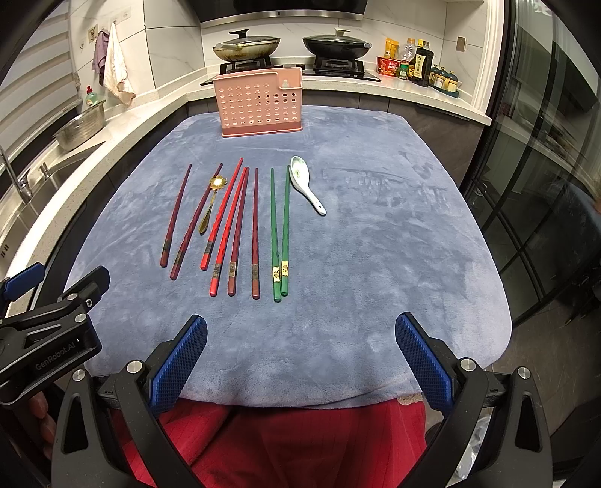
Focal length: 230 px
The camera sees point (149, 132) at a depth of 0.53 meters.
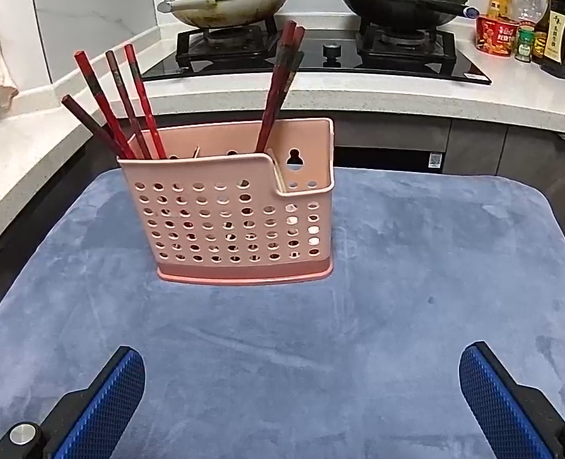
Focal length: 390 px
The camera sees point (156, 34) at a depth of 1.12 meters.
